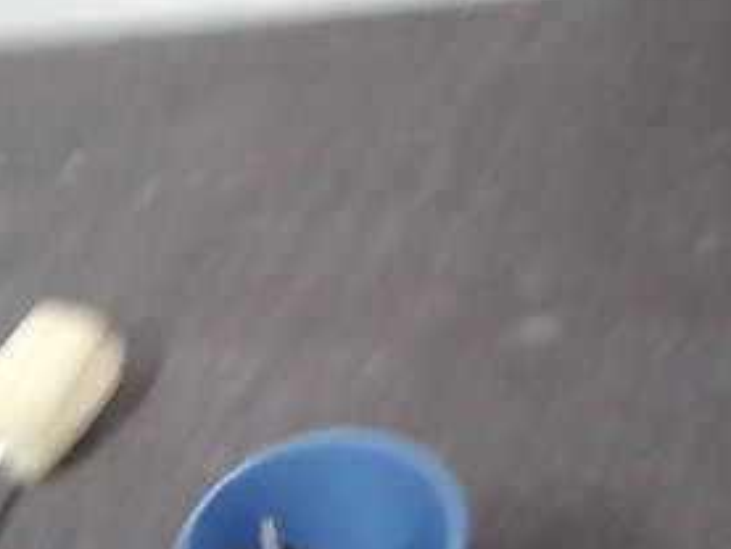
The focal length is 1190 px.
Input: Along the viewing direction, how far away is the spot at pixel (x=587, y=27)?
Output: 73.8cm
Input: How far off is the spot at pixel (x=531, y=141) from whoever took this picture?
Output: 65.4cm
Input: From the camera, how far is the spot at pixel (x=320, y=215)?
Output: 65.0cm
